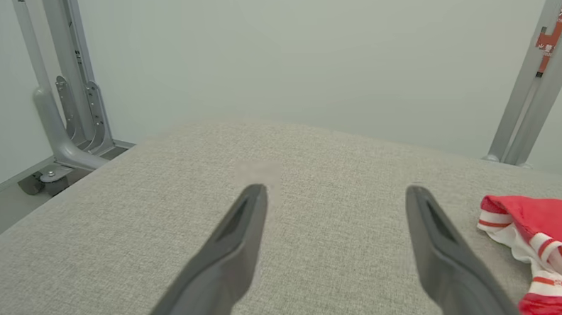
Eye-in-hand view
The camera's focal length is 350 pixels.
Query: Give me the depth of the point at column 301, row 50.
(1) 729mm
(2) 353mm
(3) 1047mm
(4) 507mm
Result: 1
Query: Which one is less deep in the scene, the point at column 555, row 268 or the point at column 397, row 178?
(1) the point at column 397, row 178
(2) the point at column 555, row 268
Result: 2
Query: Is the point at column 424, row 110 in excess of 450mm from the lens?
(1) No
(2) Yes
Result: 2
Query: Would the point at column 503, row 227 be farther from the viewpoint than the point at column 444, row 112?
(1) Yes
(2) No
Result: 2
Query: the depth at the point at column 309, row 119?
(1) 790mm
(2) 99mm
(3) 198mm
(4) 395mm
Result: 1
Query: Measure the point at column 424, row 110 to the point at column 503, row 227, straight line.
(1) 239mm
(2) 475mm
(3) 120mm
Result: 2
